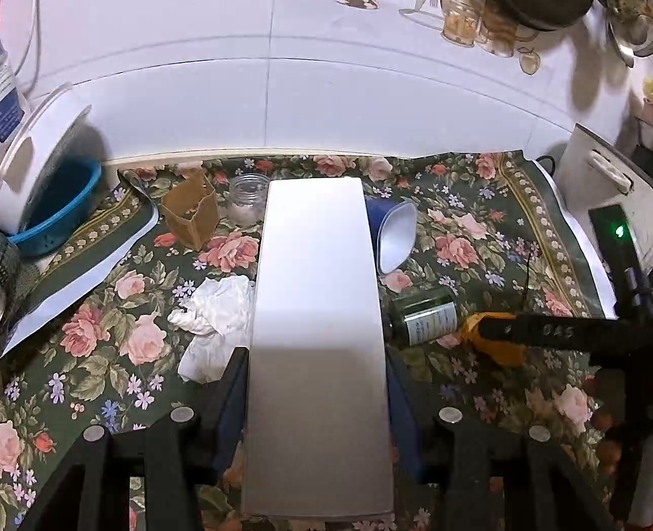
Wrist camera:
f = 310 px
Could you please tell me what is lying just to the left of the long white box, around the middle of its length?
A crumpled white tissue or cloth
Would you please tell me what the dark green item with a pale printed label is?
It is a bottle lying on its side.
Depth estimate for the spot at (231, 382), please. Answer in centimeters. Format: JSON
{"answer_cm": 8.6}
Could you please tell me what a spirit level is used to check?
A spirit level is used to check whether a surface is perfectly horizontal or vertical.
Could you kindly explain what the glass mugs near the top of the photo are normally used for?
They are normally used for holding drinks.
